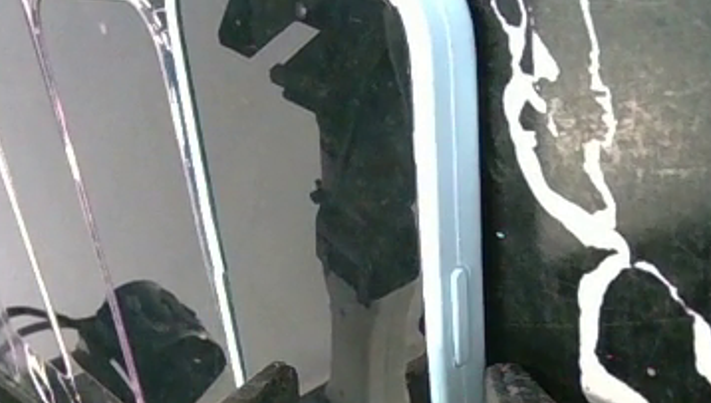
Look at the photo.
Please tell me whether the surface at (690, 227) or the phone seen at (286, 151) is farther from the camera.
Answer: The phone seen at (286, 151).
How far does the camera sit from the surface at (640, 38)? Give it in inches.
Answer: Roughly 4.3 inches.
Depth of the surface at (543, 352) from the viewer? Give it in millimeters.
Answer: Roughly 139 millimeters.
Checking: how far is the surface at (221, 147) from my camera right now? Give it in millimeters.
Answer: Roughly 177 millimeters.
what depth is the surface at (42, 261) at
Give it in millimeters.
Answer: Roughly 321 millimeters.
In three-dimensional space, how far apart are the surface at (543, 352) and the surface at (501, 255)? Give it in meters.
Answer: Roughly 0.018 meters.
